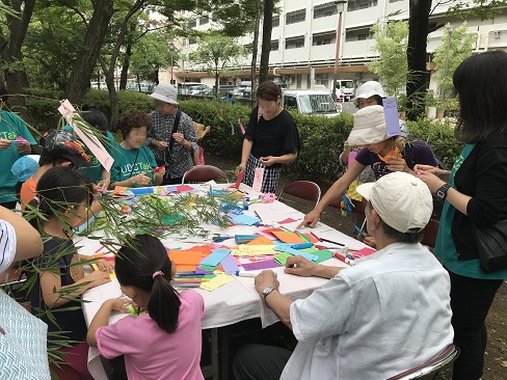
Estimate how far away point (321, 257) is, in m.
2.270
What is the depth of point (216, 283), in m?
1.925
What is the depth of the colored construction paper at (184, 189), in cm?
367.0
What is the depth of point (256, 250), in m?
2.317
